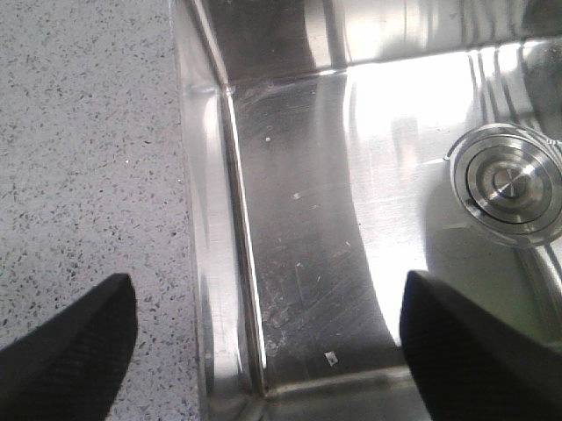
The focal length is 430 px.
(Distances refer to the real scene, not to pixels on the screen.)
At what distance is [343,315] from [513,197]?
20.8 centimetres

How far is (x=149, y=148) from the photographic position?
0.250 metres

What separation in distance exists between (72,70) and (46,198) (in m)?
0.085

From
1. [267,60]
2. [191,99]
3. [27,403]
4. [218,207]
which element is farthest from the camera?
[267,60]

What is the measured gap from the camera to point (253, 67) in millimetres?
441

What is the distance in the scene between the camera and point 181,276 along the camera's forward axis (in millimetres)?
225

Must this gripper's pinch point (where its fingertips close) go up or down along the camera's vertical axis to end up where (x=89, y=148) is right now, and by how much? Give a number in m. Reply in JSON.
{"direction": "up", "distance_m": 0.056}

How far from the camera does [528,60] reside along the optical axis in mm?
481

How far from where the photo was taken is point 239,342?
1.172 ft

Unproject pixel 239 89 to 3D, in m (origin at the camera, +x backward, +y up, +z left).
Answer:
(-0.451, 0.107, 0.032)

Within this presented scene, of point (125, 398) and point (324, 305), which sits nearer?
point (125, 398)

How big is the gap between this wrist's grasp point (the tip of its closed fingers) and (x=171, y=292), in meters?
0.116

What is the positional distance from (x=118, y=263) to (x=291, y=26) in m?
0.289

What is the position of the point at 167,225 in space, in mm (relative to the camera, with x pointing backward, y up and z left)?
(-234, -18, 56)

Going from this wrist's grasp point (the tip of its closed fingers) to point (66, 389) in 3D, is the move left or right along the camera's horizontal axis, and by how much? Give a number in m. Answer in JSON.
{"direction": "left", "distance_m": 0.038}

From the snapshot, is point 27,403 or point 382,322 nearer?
point 27,403

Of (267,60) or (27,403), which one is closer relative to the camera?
(27,403)

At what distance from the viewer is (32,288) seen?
228mm

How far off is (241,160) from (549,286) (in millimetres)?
322

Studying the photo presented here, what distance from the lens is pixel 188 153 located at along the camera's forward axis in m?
0.248

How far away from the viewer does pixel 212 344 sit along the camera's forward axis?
23.6 centimetres

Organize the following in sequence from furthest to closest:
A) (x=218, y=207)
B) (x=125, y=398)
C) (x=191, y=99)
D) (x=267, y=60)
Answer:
(x=267, y=60)
(x=218, y=207)
(x=191, y=99)
(x=125, y=398)

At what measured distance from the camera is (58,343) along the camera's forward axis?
0.081 metres

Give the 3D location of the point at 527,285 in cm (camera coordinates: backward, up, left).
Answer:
(-41.7, -8.9, -24.6)

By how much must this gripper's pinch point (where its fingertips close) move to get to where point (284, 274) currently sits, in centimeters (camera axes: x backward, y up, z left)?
(-28.2, -4.7, -1.4)

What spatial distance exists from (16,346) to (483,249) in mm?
423

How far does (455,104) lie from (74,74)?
1.268 feet
